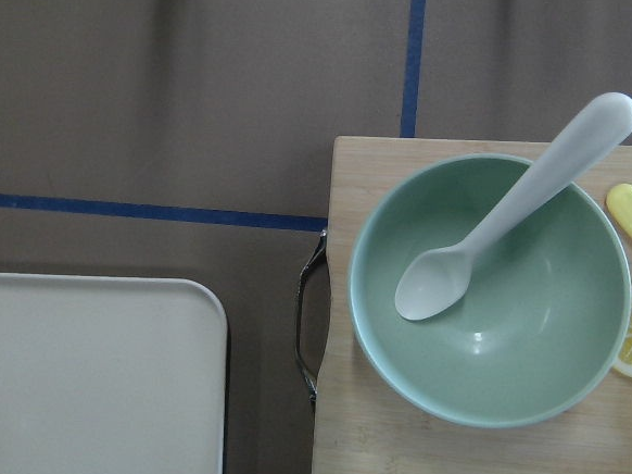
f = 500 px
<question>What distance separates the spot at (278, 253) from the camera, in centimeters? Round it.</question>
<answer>Approx. 35 centimeters.</answer>
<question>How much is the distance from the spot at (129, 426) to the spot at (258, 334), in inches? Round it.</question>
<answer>Approx. 5 inches.</answer>
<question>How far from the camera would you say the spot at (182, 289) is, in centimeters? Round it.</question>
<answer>Approx. 36 centimeters.</answer>
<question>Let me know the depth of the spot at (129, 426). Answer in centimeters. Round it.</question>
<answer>Approx. 36 centimeters.</answer>
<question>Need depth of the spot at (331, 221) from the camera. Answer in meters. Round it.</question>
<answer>Approx. 0.33 meters.</answer>
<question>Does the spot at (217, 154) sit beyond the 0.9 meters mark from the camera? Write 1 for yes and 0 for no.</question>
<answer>0</answer>
